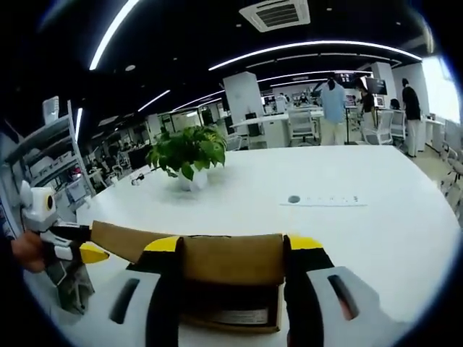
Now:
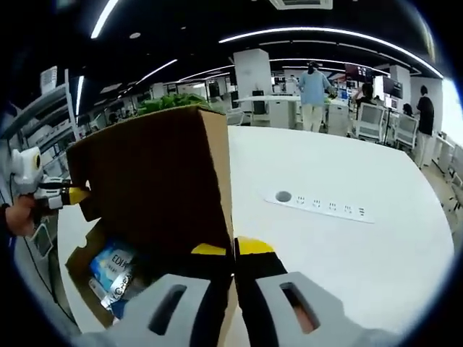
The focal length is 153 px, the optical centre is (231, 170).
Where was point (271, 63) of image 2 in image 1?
[259, 83]
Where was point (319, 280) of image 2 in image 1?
[334, 248]
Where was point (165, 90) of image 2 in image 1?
[160, 121]
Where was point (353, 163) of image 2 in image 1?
[345, 165]
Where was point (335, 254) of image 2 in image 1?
[341, 229]
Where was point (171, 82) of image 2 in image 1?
[165, 112]
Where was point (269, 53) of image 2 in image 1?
[256, 75]
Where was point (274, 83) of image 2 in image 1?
[264, 103]
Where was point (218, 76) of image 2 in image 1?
[210, 103]
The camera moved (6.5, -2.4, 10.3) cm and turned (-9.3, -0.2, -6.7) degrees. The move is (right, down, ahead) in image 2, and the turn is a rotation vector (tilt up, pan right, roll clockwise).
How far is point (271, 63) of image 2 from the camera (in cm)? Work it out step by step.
Match in image 1: (259, 83)
Lens distortion: too large to triangulate
Depth: about 466.9 cm
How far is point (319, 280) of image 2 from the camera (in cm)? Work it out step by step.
Match in image 1: (334, 248)
Lens distortion: too large to triangulate
Depth: about 16.7 cm
